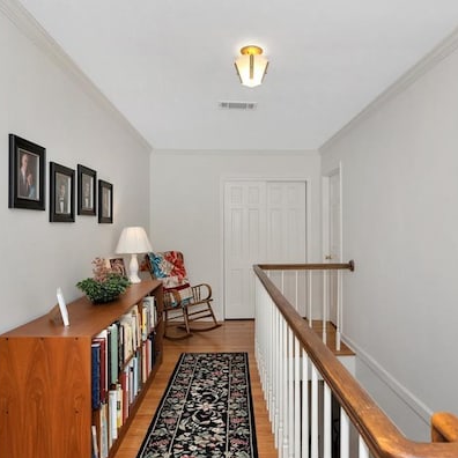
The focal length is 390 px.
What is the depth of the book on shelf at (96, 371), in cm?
185.3
